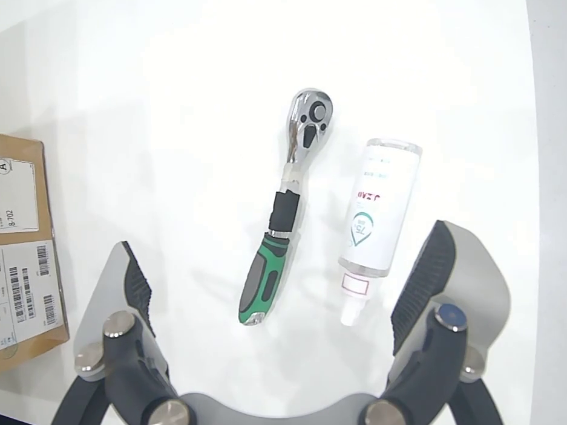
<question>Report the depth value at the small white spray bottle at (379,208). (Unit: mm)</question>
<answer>205 mm</answer>
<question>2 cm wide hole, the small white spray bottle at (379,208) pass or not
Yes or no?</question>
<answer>No</answer>
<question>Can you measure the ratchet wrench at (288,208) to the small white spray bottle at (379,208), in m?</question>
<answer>0.071 m</answer>
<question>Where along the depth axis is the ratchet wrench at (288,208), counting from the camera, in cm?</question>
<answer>23.6 cm</answer>
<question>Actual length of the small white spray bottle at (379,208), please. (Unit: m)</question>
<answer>0.147 m</answer>
